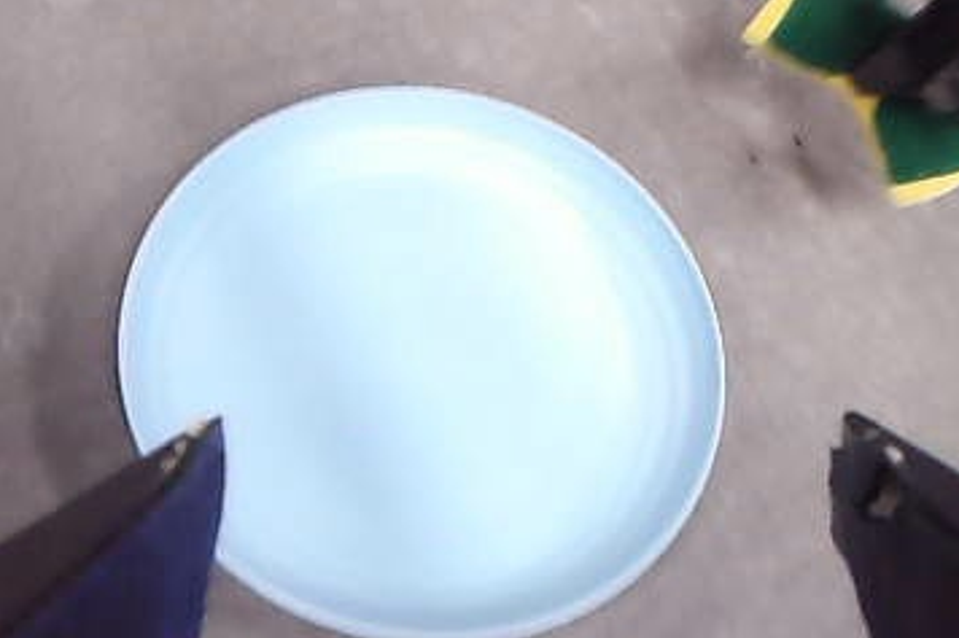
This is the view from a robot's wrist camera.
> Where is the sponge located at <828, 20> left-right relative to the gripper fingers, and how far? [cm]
Roughly 11.6 centimeters to the right.
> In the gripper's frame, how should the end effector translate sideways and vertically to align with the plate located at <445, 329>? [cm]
Move the gripper 3.0 centimeters to the left and 11.7 centimeters down.
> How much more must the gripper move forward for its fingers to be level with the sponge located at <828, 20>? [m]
About 0.357 meters.
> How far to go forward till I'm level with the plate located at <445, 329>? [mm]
273 millimeters.
